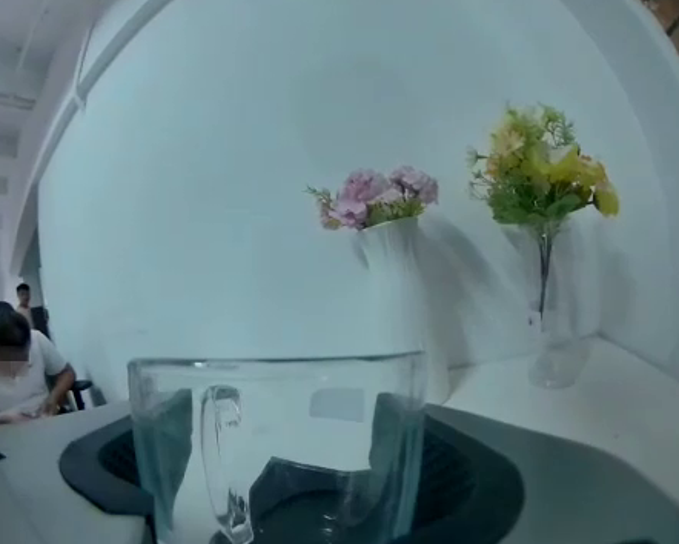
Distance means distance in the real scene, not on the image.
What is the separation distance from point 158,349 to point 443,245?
716mm

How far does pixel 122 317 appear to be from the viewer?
0.534 m

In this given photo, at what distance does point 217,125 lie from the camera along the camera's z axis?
16.23 inches

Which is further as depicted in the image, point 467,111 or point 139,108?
point 139,108

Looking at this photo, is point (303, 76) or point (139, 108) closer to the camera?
point (303, 76)

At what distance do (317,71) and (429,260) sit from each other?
0.394 meters

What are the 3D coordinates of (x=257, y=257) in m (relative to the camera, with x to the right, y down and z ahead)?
(-0.153, -0.028, 0.415)

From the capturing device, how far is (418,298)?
0.273m

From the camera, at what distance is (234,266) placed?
0.427 metres

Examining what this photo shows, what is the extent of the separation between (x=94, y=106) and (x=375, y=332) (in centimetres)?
138.6

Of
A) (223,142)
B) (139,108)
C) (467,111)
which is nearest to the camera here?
(467,111)

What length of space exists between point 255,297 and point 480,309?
38.4 centimetres

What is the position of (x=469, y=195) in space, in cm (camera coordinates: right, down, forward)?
(19.9, -11.3, 33.8)

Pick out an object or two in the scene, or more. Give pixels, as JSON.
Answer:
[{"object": "cup", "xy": [274, 497]}]

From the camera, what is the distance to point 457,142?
33.3cm

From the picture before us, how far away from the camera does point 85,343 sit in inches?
24.60

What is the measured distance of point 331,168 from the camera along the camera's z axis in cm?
37.5

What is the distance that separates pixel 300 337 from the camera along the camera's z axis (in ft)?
1.345
